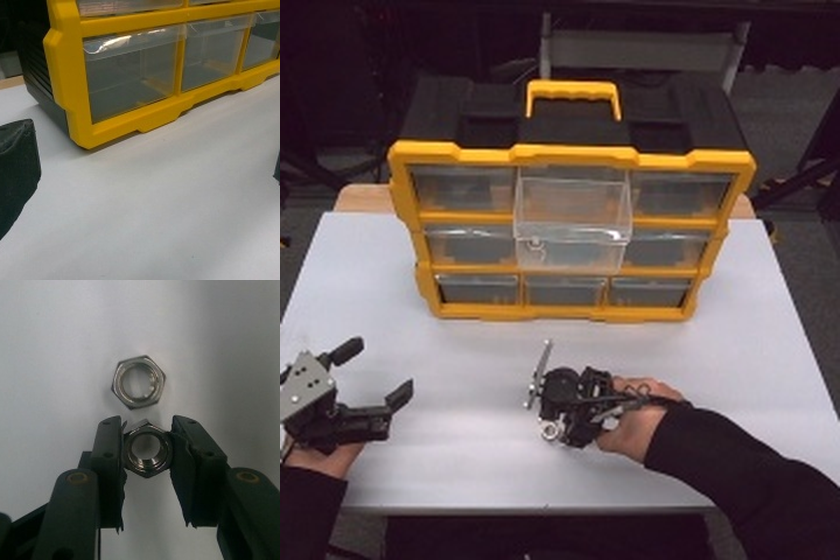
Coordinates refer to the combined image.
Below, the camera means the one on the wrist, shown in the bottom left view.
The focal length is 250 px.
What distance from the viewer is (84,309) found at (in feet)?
0.358

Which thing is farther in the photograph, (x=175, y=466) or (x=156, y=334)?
(x=156, y=334)

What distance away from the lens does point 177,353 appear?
11.5cm

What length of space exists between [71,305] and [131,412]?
54 mm

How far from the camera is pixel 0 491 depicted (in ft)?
0.383

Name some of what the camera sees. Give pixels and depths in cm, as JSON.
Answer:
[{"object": "white table", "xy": [22, 367], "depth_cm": 11.0}, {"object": "steel nut", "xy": [146, 449], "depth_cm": 9.8}]

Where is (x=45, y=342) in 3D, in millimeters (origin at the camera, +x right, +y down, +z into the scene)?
(-42, -34, 109)

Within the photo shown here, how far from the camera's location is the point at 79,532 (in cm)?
5.1

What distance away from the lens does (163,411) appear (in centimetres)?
11.8

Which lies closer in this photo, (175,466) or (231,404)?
(175,466)

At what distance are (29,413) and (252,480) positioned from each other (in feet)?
0.306

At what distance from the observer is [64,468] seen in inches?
4.64

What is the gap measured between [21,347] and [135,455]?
0.228 feet

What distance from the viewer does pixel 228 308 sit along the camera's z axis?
0.372ft

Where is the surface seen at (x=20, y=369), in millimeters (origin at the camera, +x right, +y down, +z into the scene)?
(-53, -23, 110)

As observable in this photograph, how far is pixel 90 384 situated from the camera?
4.47 inches

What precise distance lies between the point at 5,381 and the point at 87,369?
38mm
